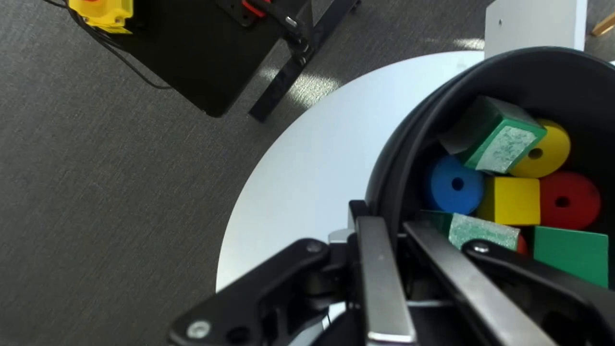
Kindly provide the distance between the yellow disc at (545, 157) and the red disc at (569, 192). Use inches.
0.9
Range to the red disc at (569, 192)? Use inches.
7.4
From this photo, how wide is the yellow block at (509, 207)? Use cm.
2.8
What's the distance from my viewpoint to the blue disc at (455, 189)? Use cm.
19.1
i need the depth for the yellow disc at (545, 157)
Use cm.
18.5
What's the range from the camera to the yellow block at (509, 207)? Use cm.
18.1
